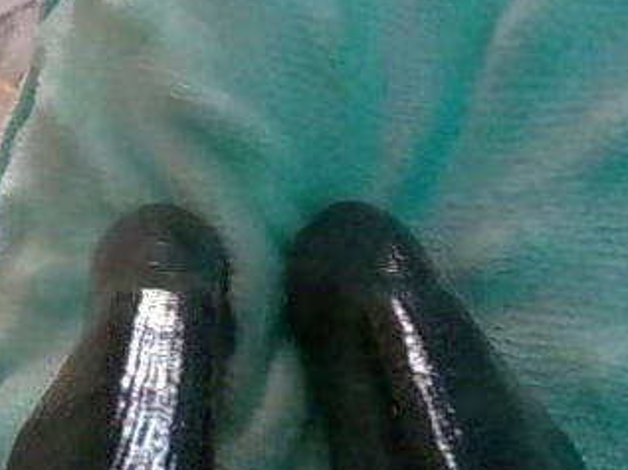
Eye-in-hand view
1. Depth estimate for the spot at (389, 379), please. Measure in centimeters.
Roughly 6.8 cm.
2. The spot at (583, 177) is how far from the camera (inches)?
Its depth is about 3.8 in.
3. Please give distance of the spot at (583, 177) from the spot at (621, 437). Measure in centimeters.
About 2.9 cm.
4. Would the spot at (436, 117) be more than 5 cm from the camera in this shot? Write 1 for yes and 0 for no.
1
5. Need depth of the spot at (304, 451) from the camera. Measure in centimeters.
Roughly 8.3 cm.
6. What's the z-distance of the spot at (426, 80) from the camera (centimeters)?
Approximately 10.4 cm.
